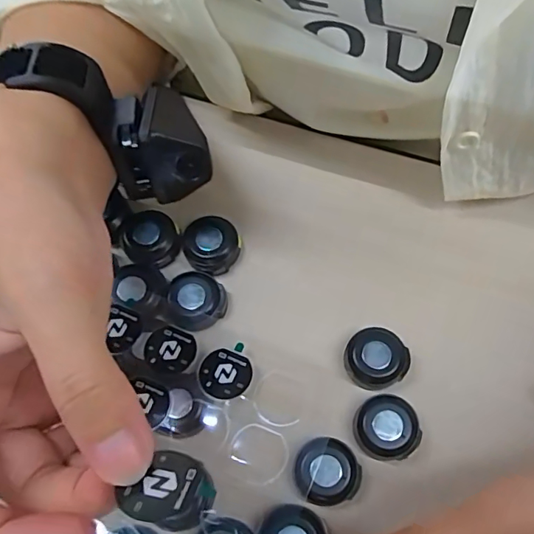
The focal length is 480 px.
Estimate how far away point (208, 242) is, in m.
0.250
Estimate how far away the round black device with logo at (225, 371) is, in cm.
22.6
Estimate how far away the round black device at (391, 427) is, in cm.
22.3
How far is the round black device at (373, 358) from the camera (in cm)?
23.5
